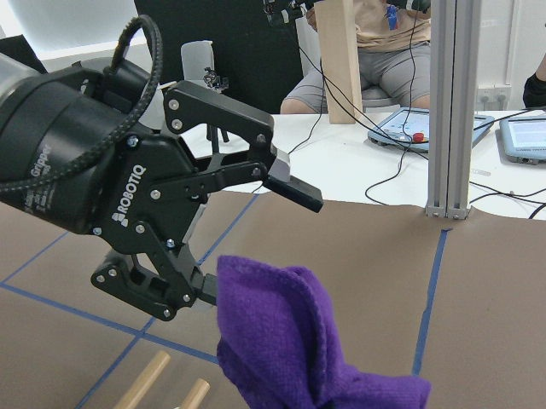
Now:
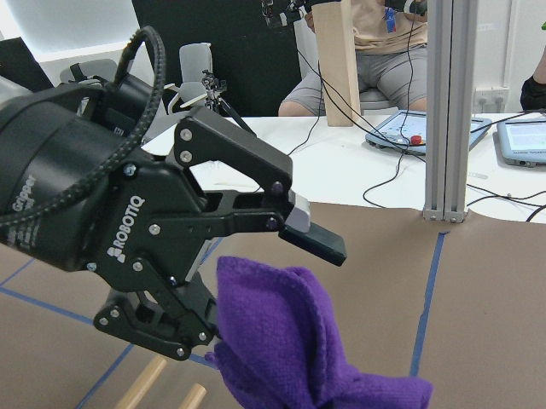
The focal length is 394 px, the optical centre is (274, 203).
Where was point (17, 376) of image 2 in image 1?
[20, 372]
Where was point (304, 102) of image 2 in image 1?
[306, 100]
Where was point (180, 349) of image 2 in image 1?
moved
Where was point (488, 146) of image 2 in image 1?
[491, 144]
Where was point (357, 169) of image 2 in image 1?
[359, 166]
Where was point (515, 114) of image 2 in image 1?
[518, 111]
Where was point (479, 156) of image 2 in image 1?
[481, 153]
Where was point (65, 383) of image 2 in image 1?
[67, 379]
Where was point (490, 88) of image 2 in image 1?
[493, 85]
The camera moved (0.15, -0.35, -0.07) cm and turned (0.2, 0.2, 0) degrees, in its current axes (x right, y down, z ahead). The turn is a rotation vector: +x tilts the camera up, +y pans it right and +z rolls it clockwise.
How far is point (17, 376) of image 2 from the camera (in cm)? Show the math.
Match in image 1: (20, 372)
Lens distortion: small
Corrected for the turn = (20, 372) rotated by (-0.2, -0.2, 0) degrees = (18, 374)
Disparity in y = 374 − 376 = -2 px, too small to triangulate
Depth ≈ 60.3 cm
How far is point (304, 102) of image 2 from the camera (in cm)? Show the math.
Match in image 1: (306, 100)
Lens distortion: small
Corrected for the turn = (306, 100) rotated by (-0.2, -0.2, 0) degrees = (305, 101)
Disparity in x = 305 − 304 = 1 px, too small to triangulate
Depth ≈ 153.8 cm
